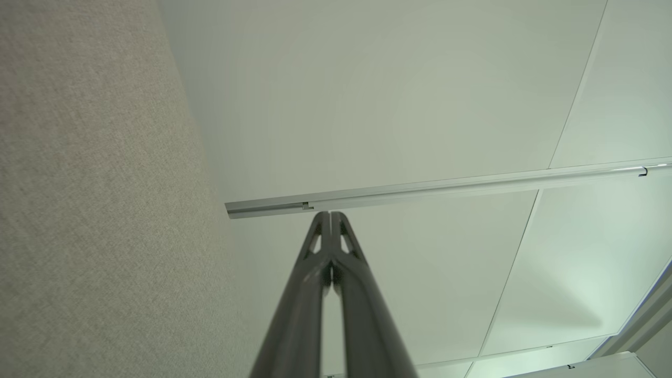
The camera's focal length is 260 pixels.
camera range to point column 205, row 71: 56 cm
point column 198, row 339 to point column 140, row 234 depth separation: 6 cm
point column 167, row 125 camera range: 28 cm
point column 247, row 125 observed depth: 63 cm
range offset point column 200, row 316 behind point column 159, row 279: 6 cm
